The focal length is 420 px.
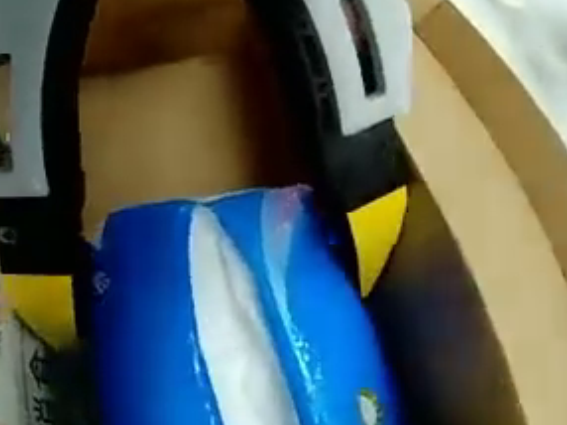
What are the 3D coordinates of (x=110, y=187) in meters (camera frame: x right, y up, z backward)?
(-0.085, 0.013, -0.193)

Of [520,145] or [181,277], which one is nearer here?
[181,277]

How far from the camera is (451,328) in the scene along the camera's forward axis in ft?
0.348

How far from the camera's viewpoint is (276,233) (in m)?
0.130

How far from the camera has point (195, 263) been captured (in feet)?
0.389

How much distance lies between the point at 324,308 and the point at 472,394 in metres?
0.050

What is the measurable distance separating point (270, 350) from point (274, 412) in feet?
0.057

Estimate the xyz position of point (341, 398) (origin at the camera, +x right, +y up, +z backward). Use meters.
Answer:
(0.017, -0.050, -0.105)

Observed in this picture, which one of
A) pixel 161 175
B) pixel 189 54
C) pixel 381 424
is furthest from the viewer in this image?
pixel 189 54

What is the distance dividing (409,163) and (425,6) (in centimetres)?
22.4

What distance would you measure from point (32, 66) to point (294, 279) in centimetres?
9.0

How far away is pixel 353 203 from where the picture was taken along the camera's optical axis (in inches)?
4.47

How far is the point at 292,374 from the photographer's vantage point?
0.106 m

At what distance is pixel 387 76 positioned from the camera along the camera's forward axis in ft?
0.322

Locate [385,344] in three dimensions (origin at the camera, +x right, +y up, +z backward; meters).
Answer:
(0.035, -0.044, -0.132)

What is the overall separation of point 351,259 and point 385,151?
3.7 cm

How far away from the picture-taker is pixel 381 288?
135 millimetres

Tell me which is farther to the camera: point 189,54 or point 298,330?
point 189,54

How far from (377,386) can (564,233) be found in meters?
0.161

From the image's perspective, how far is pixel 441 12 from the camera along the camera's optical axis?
0.275 metres

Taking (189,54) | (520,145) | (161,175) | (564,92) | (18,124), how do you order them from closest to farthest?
(18,124)
(161,175)
(520,145)
(189,54)
(564,92)

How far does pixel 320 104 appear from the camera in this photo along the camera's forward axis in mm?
97

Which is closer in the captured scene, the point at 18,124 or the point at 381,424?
the point at 18,124
